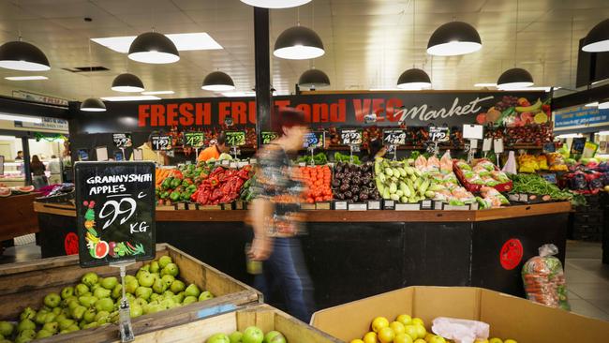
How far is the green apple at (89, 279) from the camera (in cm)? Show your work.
Opposite edges: (81, 279), (98, 279)
Actual size ~ 10.3 cm
Size in pixels = 98 - 81 = 17 px
Focal length ~ 360 px
Depth = focal length * actual size / size in pixels = 360 * 10.3 / 17 = 218.1 cm
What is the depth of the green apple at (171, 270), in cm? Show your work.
Opposite edges: (160, 271), (179, 270)
Actual size ~ 11.5 cm
Size in pixels = sqrt((179 - 160)**2 + (271 - 270)**2) = 19 px
Depth = focal length * actual size / size in pixels = 360 * 11.5 / 19 = 217.9 cm
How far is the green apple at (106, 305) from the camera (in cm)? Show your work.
Opposite edges: (95, 304), (114, 304)
Actual size ~ 9.6 cm
Size in pixels = 114 - 95 = 19 px
Depth = focal length * actual size / size in pixels = 360 * 9.6 / 19 = 181.9 cm
